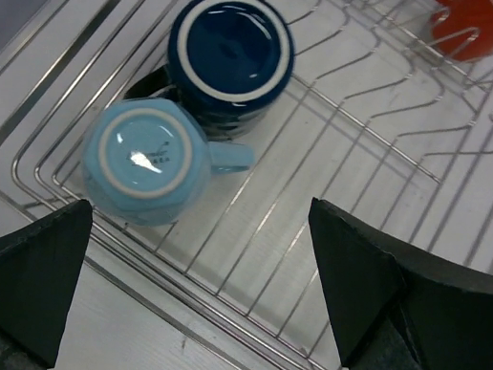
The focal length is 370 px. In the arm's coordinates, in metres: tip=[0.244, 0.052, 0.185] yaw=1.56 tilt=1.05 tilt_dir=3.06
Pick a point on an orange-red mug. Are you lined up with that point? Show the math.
Orange-red mug: at (478, 15)
Going straight down, the gripper lands at: (178, 236)
Offset right in the picture ≈ 0.245 m
Offset up in the picture ≈ 0.183 m
Picture right, in the arm's axes = (cos(yaw), sin(yaw)) = (cos(1.56), sin(1.56)) = (0.011, 1.000)
Picture up, in the arm's axes = (-sin(yaw), cos(yaw)) = (-1.000, 0.011)
Move = offset right × picture right + offset up × picture up = 0.245 × (0.011, 1.000) + 0.183 × (-1.000, 0.011) = (-0.180, 0.247) m
New position = tip + move = (0.244, 0.052) + (-0.180, 0.247) = (0.064, 0.299) m
Distance to move = √((-0.180)² + 0.247²) = 0.306 m
Lined up (within 0.02 m)? 0.306 ≥ 0.02, so no
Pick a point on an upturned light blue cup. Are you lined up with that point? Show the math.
Upturned light blue cup: at (145, 160)
Going straight down, the gripper lands at: (178, 236)
Offset right in the picture ≈ -0.023 m
Offset up in the picture ≈ 0.036 m
Picture right, in the arm's axes = (cos(yaw), sin(yaw)) = (cos(1.56), sin(1.56)) = (0.011, 1.000)
Picture up, in the arm's axes = (-sin(yaw), cos(yaw)) = (-1.000, 0.011)
Move = offset right × picture right + offset up × picture up = -0.023 × (0.011, 1.000) + 0.036 × (-1.000, 0.011) = (-0.036, -0.023) m
New position = tip + move = (0.244, 0.052) + (-0.036, -0.023) = (0.208, 0.029) m
Distance to move = √((-0.036)² + (-0.023)²) = 0.043 m
Lined up (within 0.02 m)? 0.043 ≥ 0.02, so no
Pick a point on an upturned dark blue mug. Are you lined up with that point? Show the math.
Upturned dark blue mug: at (230, 50)
Going straight down, the gripper lands at: (178, 236)
Offset right in the picture ≈ 0.025 m
Offset up in the picture ≈ 0.112 m
Picture right, in the arm's axes = (cos(yaw), sin(yaw)) = (cos(1.56), sin(1.56)) = (0.011, 1.000)
Picture up, in the arm's axes = (-sin(yaw), cos(yaw)) = (-1.000, 0.011)
Move = offset right × picture right + offset up × picture up = 0.025 × (0.011, 1.000) + 0.112 × (-1.000, 0.011) = (-0.112, 0.026) m
New position = tip + move = (0.244, 0.052) + (-0.112, 0.026) = (0.132, 0.078) m
Distance to move = √((-0.112)² + 0.026²) = 0.115 m
Lined up (within 0.02 m)? 0.115 ≥ 0.02, so no
